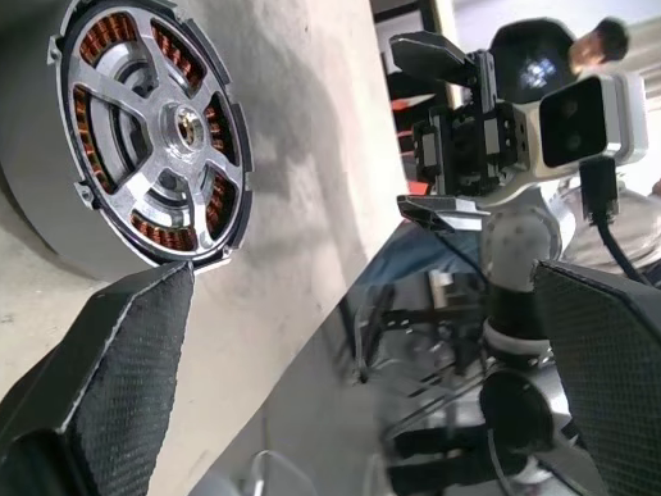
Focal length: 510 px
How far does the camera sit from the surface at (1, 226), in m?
Approximately 0.129 m.
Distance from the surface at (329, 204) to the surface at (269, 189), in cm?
10.4 cm
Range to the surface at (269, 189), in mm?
Maybe 286 mm.
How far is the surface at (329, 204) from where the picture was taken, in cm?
It's about 38.4 cm away.
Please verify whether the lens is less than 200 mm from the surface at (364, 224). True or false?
False
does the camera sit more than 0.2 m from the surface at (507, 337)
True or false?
True
